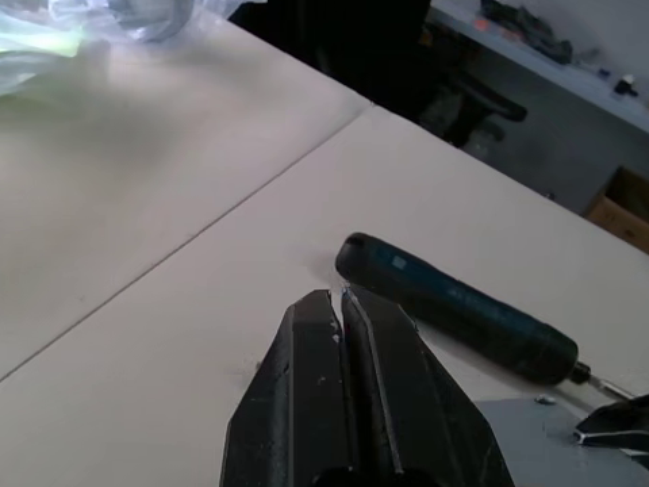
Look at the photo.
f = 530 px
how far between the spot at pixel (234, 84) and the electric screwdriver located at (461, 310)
In the real scene, the spot at pixel (234, 84) and the electric screwdriver located at (461, 310) are separated by 252 mm, point to point.
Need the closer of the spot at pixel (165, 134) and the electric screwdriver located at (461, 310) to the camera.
In the depth comparison of the spot at pixel (165, 134) and the electric screwdriver located at (461, 310), the closer one is the electric screwdriver located at (461, 310).
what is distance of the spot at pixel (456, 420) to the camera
The spot at pixel (456, 420) appears at a camera distance of 65 mm.
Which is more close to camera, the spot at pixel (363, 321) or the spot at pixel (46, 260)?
Out of the spot at pixel (363, 321) and the spot at pixel (46, 260), closest to the camera is the spot at pixel (363, 321).
